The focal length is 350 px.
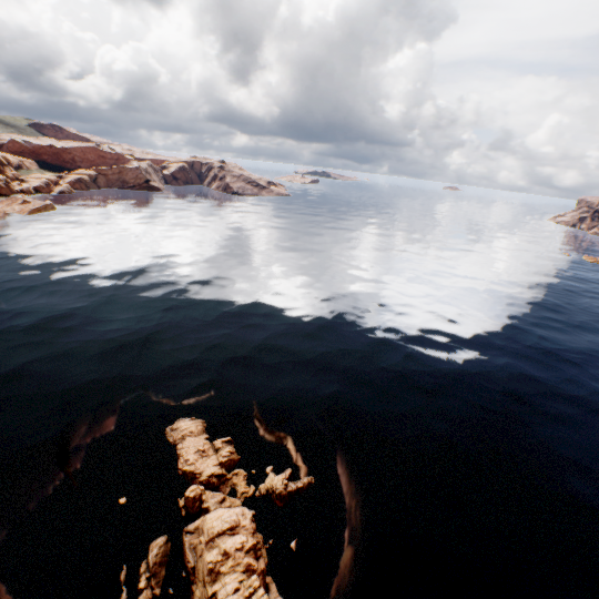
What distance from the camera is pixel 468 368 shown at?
3488cm

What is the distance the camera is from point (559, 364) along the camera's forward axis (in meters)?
38.2

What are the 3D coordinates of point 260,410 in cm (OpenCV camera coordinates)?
(-289, 813, 2535)

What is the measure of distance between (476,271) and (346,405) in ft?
177

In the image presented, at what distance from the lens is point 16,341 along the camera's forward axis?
97.0 feet

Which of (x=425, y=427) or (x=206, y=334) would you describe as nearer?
(x=425, y=427)

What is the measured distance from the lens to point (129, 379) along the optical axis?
26707 millimetres

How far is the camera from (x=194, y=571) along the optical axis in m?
14.4

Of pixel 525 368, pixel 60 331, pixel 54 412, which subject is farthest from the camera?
pixel 525 368

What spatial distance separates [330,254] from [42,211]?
6197 cm

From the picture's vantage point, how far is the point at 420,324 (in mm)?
43458

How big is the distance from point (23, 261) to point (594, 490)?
63667mm

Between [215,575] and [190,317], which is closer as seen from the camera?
[215,575]

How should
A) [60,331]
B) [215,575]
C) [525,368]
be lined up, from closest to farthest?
[215,575], [60,331], [525,368]

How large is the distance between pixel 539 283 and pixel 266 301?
52.8m

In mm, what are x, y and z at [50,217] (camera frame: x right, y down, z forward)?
(-50931, -16602, 70853)

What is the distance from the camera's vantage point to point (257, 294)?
46.1 m

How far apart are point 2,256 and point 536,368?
67188mm

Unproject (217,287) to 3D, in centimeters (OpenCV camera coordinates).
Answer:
(-1085, -149, 4660)

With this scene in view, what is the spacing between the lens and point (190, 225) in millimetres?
78723

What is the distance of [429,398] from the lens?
29.5 m

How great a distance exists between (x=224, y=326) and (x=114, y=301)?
44.4 ft

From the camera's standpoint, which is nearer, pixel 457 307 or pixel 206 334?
pixel 206 334
